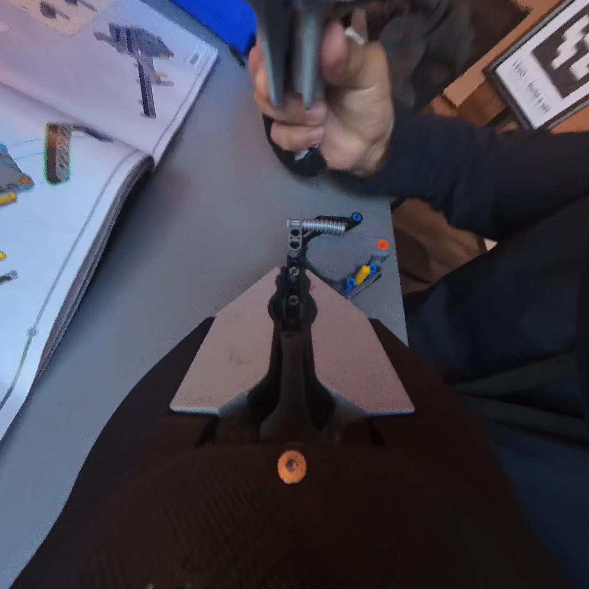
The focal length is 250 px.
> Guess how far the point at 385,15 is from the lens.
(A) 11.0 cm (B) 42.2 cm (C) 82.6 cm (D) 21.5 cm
(C)
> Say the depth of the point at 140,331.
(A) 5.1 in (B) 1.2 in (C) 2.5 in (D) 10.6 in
(A)
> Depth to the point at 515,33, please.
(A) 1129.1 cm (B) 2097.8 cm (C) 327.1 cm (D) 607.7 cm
(C)
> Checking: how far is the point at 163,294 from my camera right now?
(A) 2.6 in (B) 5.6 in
(B)
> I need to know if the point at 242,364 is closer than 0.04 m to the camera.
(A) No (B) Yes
(A)
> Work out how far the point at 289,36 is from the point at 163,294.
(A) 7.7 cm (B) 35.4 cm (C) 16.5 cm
(C)
